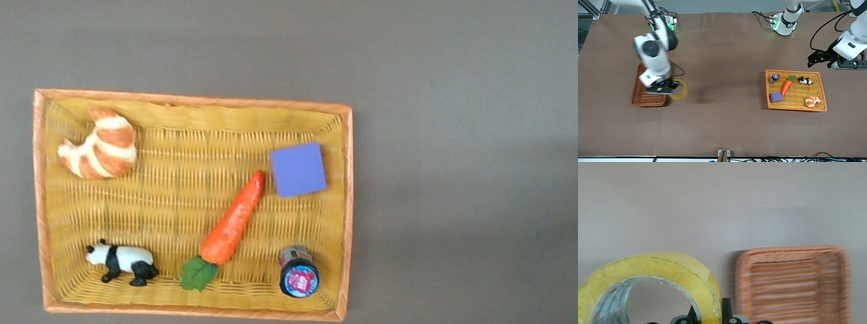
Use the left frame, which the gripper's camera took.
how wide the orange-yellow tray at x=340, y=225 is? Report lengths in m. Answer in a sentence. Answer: The physical width of the orange-yellow tray at x=340, y=225 comes out to 0.277 m.
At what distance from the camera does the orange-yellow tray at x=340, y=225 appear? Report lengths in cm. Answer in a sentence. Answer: In this image, the depth of the orange-yellow tray at x=340, y=225 is roughly 53.1 cm.
